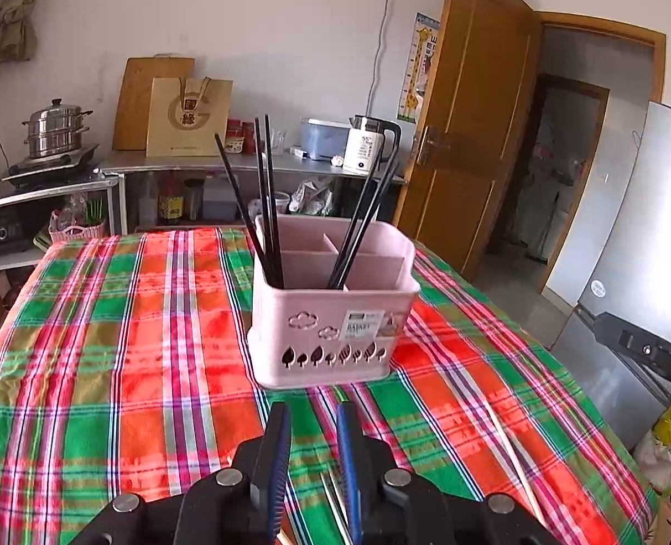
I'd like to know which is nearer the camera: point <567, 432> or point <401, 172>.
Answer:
Point <567, 432>.
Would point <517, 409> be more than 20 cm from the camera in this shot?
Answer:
Yep.
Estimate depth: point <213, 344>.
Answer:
34.3 cm.
